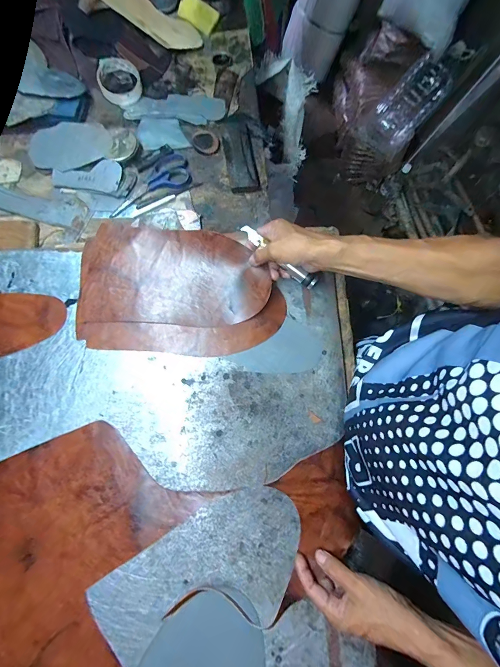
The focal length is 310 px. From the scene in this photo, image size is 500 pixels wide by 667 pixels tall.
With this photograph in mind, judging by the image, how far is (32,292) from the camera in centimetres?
52.6

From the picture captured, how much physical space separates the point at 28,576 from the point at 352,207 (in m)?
1.86

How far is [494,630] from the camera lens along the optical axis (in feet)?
0.75

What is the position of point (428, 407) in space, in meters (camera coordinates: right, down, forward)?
(0.169, 0.070, 0.296)

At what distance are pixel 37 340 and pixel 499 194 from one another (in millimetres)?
1758

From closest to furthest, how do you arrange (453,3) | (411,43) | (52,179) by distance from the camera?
(52,179) → (453,3) → (411,43)

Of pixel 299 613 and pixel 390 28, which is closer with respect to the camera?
pixel 299 613

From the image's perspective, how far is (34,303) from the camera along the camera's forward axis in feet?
1.71

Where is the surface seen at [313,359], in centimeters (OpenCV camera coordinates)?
(10.0, 4.1, 49.6)

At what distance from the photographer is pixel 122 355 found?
504 millimetres

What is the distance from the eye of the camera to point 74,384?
0.49 meters

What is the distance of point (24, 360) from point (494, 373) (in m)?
0.60

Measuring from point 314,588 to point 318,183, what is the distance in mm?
1708

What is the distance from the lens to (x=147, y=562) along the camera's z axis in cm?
43.3

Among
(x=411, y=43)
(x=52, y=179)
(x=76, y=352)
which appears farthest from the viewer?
(x=411, y=43)

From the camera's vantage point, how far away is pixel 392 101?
134.2 cm

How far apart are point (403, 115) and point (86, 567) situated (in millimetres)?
1829

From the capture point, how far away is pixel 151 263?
1.756 feet

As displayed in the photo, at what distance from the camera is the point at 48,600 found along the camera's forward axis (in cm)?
42.2

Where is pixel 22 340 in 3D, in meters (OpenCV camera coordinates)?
(-0.369, 0.011, 0.507)

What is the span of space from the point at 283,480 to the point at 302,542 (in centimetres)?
8.8

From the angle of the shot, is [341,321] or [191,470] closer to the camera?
[191,470]

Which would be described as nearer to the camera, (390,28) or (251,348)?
(251,348)
